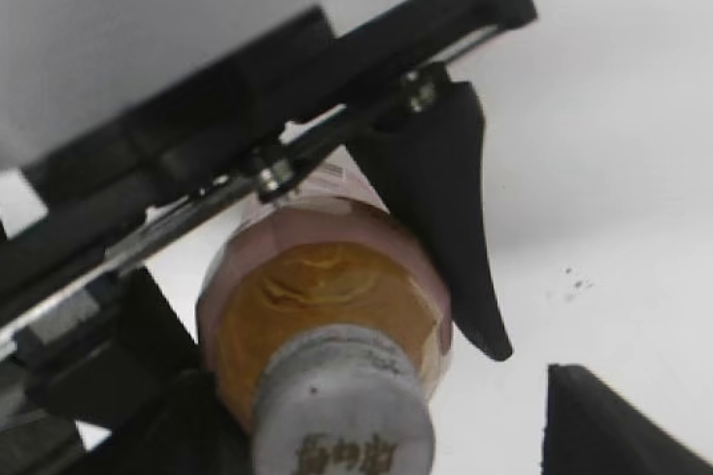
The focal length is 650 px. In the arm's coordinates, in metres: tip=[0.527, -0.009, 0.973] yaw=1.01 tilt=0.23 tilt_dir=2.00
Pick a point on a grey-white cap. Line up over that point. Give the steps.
Grey-white cap: pixel (343, 446)
Spot straight below the gripper: (386, 419)
Error right in the picture: about -0.010 m
Error up in the picture: about 0.006 m (as if seen from straight overhead; perspective puts the point's pixel below the landing spot)
Picture right, in the arm's axes = (cos(yaw), sin(yaw)) = (cos(1.01), sin(1.01)) = (0.532, 0.847)
Picture up, in the arm's axes = (-sin(yaw), cos(yaw)) = (-0.847, 0.532)
Move = error right * picture right + error up * picture up = -0.010 * (0.532, 0.847) + 0.006 * (-0.847, 0.532) = (-0.010, -0.005) m
Goal = tip + move = (0.527, -0.009) + (-0.010, -0.005) = (0.517, -0.014) m
Distance to move = sqrt((-0.010)^2 + (-0.005)^2) = 0.011 m
Lined up already (within 0.02 m)? 0.011 < 0.02, so yes
